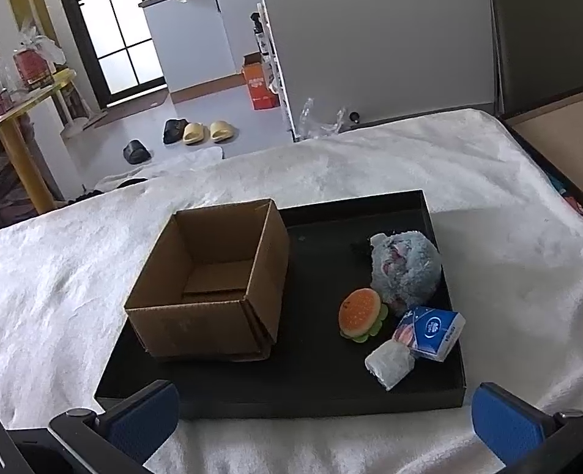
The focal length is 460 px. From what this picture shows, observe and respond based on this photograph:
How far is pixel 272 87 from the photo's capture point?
7.178ft

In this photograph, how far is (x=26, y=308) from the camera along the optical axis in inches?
26.86

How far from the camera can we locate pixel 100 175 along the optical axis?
2171 mm

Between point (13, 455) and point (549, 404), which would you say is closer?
point (13, 455)

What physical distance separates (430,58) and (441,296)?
1437 millimetres

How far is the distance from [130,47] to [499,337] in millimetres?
3252

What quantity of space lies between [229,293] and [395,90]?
1.394 metres

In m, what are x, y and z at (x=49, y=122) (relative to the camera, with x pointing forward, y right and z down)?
(1.780, -1.075, -0.524)

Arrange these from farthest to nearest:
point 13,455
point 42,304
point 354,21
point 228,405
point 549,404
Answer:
1. point 354,21
2. point 42,304
3. point 228,405
4. point 549,404
5. point 13,455

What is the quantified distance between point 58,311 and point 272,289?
0.391 m

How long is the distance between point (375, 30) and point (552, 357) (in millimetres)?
1482

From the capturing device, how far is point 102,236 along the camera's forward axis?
2.639 ft

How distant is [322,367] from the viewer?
17.84 inches

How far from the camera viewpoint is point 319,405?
39.8cm

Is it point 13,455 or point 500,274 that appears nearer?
point 13,455

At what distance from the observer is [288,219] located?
66.3 cm

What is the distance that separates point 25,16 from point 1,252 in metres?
2.678

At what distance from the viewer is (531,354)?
395 millimetres

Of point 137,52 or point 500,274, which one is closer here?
point 500,274

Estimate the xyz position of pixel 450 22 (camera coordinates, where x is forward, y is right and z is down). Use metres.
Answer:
(1.543, 0.593, -0.839)

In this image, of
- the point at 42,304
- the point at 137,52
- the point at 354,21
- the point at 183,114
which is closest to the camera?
the point at 42,304

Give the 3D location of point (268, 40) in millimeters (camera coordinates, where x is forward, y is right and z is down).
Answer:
(1799, -107, -828)

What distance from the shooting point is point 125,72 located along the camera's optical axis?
307.9cm
